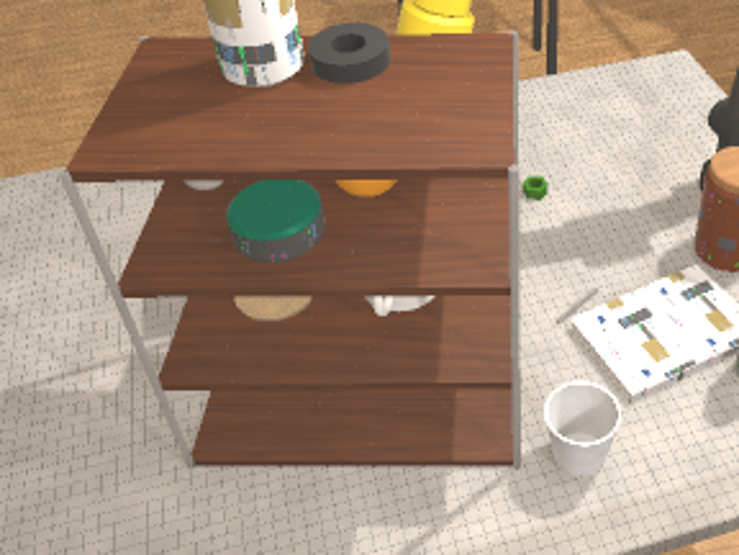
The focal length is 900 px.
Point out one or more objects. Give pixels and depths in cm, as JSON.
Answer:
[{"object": "book", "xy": [663, 332], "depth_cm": 104.1}, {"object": "cup", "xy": [581, 422], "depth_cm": 96.6}, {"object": "jar", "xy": [735, 209], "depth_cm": 103.6}]

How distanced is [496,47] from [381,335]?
313 mm

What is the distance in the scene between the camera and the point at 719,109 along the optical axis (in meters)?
1.146

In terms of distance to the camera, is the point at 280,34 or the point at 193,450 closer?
the point at 280,34

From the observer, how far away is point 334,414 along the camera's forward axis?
40.54 inches

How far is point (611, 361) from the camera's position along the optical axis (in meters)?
1.022

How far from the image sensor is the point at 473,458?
966 millimetres

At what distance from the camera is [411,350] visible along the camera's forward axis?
90.8 cm

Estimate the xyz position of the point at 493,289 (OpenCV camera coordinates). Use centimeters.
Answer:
(10.8, 1.0, 77.4)

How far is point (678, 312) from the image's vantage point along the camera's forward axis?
1060 mm

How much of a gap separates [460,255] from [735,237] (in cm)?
45.3

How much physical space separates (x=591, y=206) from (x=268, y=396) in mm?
513

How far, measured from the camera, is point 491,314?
36.51 inches

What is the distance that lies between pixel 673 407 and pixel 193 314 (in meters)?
0.532

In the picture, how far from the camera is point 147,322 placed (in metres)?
1.180

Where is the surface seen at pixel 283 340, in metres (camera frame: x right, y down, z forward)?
(-0.085, 0.062, 0.939)
